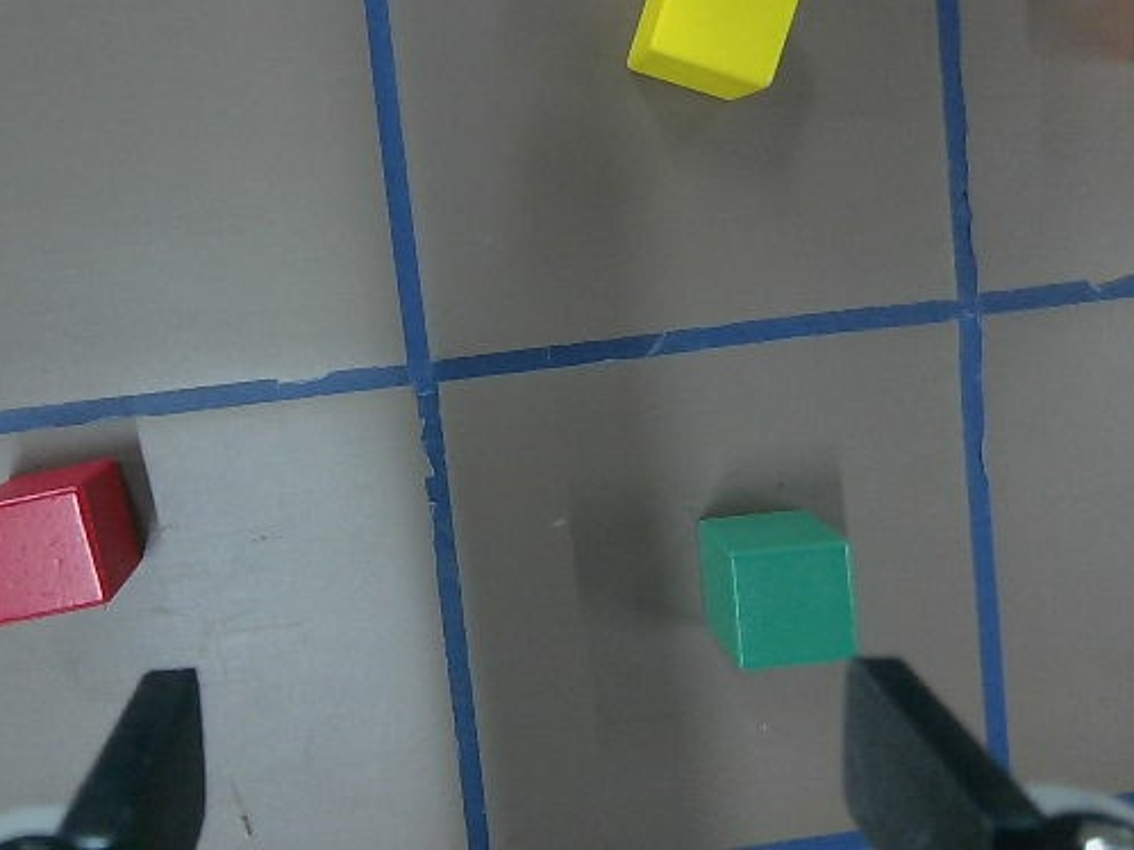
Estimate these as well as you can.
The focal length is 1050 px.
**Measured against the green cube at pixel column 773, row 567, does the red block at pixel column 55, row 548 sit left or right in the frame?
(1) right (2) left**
2

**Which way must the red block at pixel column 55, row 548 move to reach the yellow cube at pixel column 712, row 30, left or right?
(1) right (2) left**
1

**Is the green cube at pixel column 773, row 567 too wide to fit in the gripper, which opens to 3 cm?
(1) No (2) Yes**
2

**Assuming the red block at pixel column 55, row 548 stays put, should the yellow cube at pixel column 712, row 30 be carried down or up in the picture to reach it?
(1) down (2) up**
1

